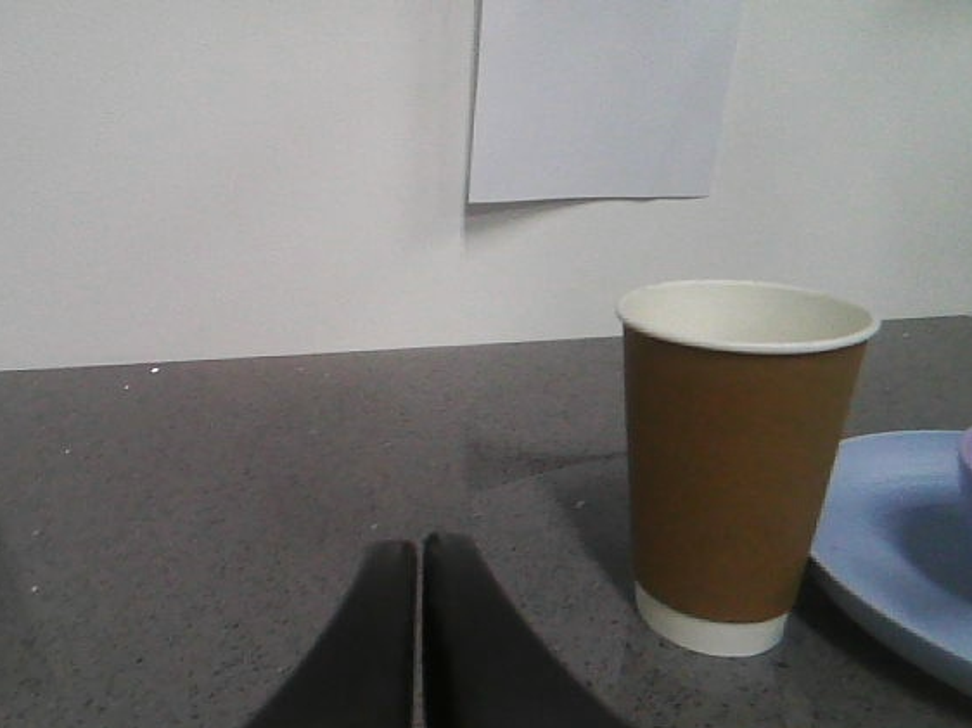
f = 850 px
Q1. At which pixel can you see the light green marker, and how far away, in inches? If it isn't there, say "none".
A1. none

Q2. Find a grey table. Give the pixel, then the depth in inches. If it isn't there, say "none".
A2. (140, 521), 15.9 inches

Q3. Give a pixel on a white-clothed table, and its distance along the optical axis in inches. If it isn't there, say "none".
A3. none

Q4. Can you see the cup? Yes or no?
A4. Yes

Q5. Point to the plate. If it isn't there, say "none".
A5. (900, 554)

